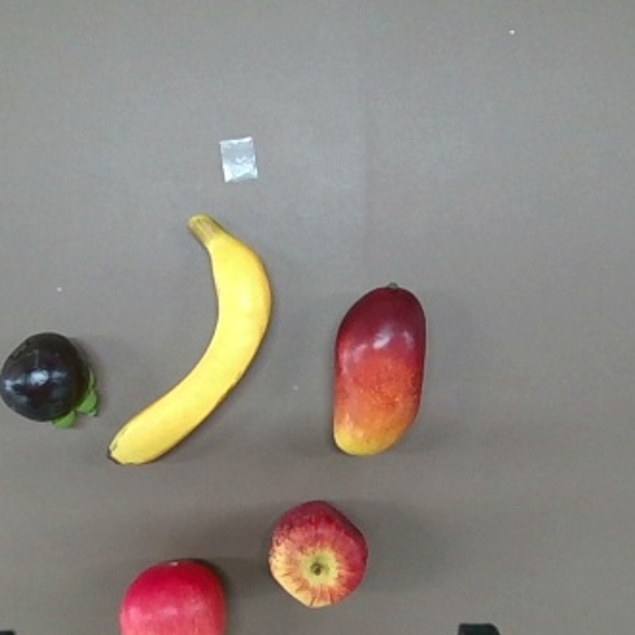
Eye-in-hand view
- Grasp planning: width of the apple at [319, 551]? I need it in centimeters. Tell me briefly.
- The apple at [319, 551] has a width of 7.0 centimeters.
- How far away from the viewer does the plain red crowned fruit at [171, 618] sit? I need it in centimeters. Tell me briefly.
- Measured from the camera, the plain red crowned fruit at [171, 618] is 51.7 centimeters away.
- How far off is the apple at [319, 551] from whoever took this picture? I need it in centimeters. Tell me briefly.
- The distance between the lens and the apple at [319, 551] is 51.4 centimeters.
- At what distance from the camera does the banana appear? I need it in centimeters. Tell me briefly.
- The depth of the banana is 53.0 centimeters.
